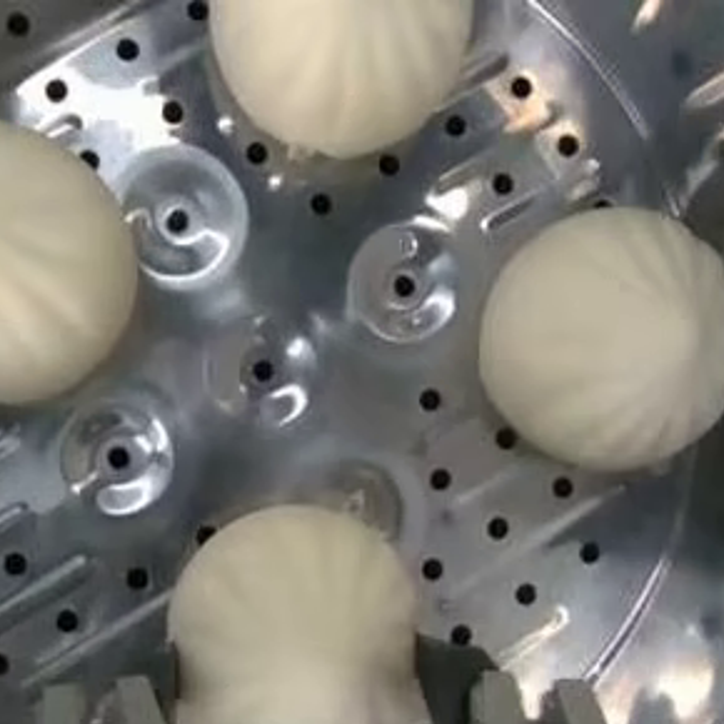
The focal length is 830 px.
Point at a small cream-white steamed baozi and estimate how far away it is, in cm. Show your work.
Pixel: (612, 320)
Opposite edges: (521, 433), (708, 246)
Apparent size = sqrt((708 - 521)**2 + (433 - 246)**2) = 264 px
Real size ~ 7.0 cm
Distance = focal length * real size / apparent size = 830 * 7.0 / 264 = 22.0 cm
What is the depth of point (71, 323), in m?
0.212
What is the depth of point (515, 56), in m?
0.252
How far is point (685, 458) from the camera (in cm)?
25.7
